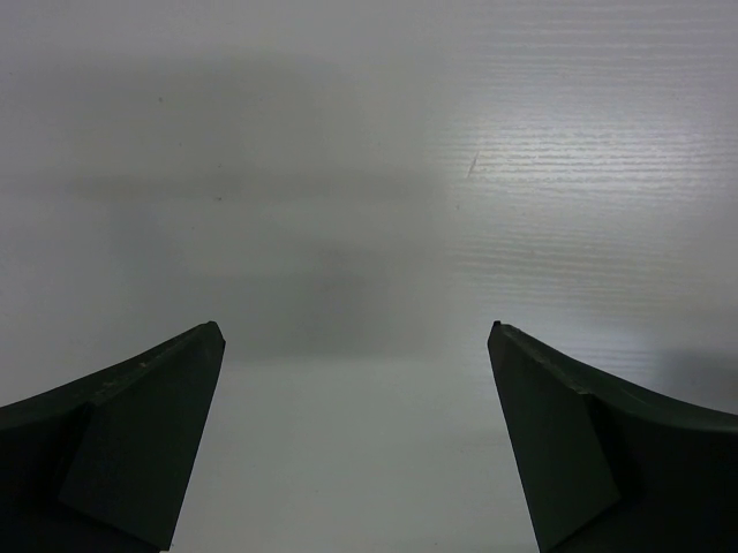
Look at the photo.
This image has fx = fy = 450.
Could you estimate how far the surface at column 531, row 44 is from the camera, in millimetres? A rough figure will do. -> 200
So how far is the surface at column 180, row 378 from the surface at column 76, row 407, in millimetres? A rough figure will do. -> 37
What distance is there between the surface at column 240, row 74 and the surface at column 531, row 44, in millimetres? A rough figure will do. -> 133
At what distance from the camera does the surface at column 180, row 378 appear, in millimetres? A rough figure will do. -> 116
